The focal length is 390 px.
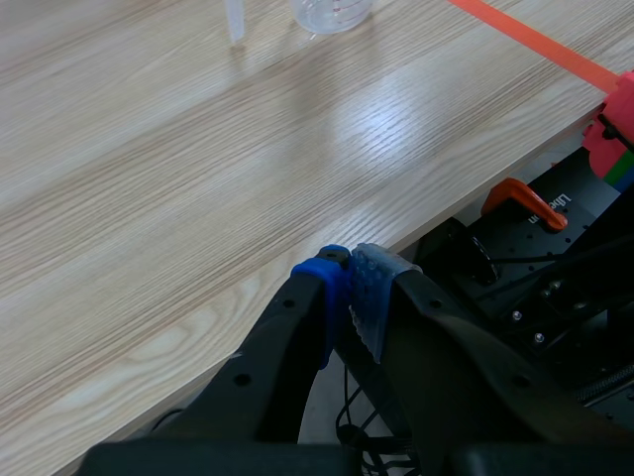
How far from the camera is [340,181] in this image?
269mm

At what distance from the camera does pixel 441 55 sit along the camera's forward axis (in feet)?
1.04

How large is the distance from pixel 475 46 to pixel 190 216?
0.870ft

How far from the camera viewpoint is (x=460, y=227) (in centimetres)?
45.4

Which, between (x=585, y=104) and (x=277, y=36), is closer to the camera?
(x=585, y=104)

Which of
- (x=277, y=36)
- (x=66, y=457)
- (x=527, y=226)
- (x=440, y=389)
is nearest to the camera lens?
(x=440, y=389)

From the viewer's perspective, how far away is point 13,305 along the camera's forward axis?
9.99 inches

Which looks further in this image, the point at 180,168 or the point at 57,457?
the point at 180,168

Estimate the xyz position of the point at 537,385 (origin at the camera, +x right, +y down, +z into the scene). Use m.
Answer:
(0.037, 0.024, 0.065)

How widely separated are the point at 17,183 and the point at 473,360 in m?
0.36

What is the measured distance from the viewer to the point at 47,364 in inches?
9.11

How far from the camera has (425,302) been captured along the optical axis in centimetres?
9.0

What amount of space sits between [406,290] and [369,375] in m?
0.37

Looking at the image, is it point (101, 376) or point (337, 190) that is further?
point (337, 190)

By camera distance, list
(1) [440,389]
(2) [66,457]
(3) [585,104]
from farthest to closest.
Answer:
(3) [585,104], (2) [66,457], (1) [440,389]

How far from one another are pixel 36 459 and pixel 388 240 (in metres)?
0.23

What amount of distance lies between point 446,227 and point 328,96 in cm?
23.4

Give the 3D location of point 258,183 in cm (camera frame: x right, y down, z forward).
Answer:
(-4.4, -4.4, 27.7)

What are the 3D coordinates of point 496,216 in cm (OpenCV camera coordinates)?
(22.3, -3.7, 48.9)

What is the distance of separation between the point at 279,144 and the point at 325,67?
0.09 m

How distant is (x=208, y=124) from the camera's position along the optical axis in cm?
31.2

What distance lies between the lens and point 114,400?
217 millimetres

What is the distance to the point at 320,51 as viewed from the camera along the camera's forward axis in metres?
0.34
